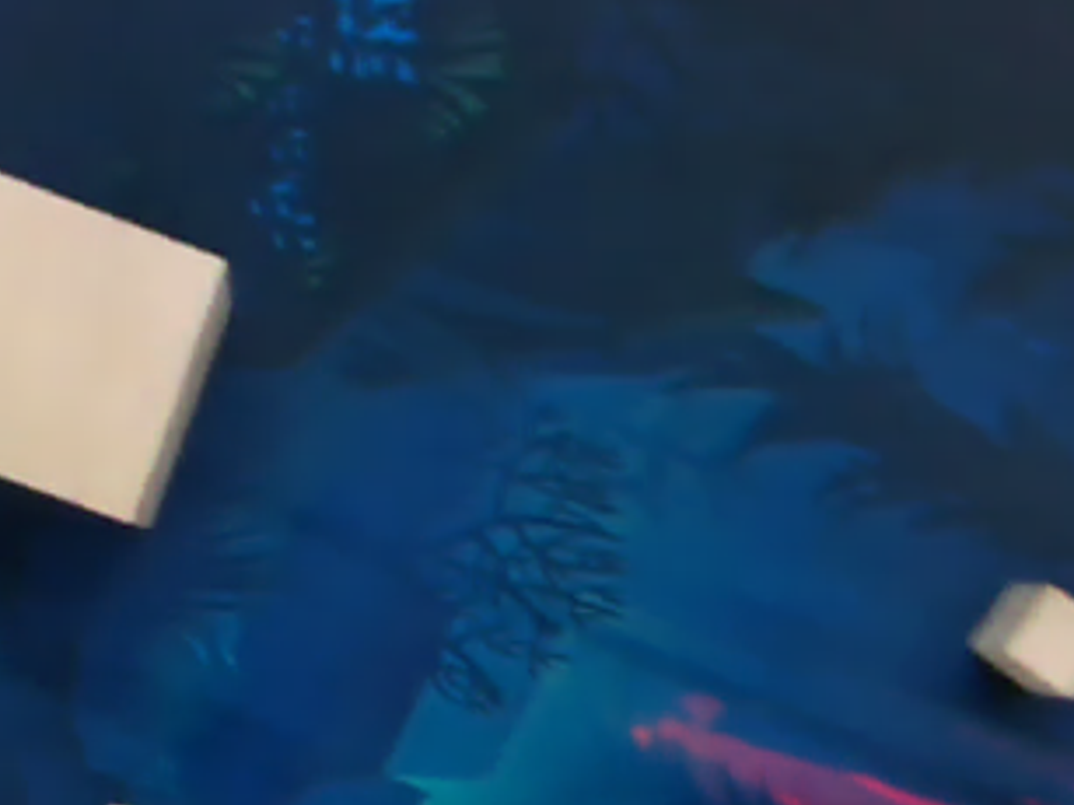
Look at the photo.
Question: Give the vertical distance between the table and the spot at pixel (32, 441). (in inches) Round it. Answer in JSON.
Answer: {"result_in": 2}

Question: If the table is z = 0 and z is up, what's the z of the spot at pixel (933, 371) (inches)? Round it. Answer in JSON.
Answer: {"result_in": 0}

